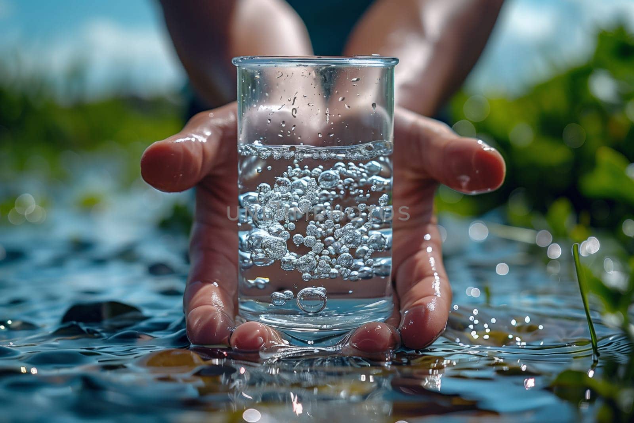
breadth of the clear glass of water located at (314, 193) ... 2.7 inches
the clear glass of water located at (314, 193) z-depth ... 17.8 inches
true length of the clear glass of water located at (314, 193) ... 5.1 inches
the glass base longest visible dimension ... 2.7 inches
